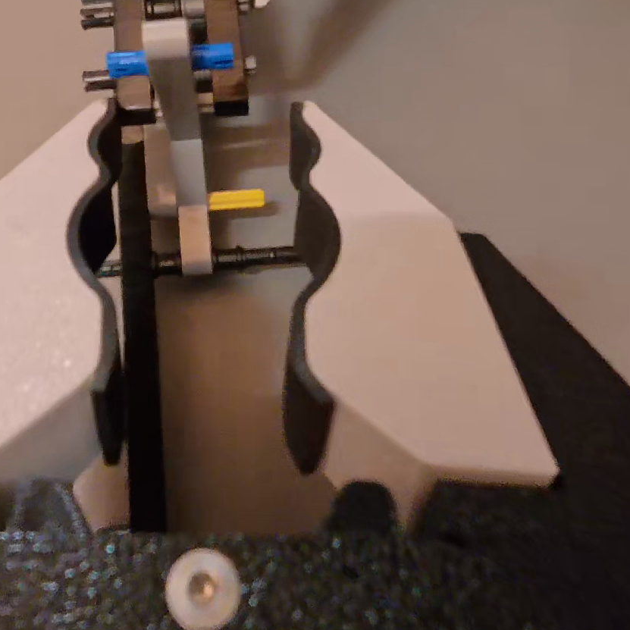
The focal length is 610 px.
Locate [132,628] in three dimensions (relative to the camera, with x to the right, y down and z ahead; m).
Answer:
(-0.015, 0.023, 0.053)

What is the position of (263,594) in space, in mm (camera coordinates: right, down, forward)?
(-5, 22, 57)

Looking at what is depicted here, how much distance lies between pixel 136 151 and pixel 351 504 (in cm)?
10.5

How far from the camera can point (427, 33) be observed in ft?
0.66

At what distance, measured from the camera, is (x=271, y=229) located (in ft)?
0.59

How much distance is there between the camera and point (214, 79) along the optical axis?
0.432 feet

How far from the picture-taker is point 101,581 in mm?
55

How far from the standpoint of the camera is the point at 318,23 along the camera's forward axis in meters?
0.20

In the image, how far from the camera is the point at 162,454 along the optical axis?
0.16 meters

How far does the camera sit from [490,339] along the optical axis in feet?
0.28

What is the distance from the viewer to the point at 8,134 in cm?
17.5

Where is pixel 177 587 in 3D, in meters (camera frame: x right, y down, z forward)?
(-0.012, 0.022, 0.056)

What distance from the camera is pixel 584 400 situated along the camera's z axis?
0.264 feet
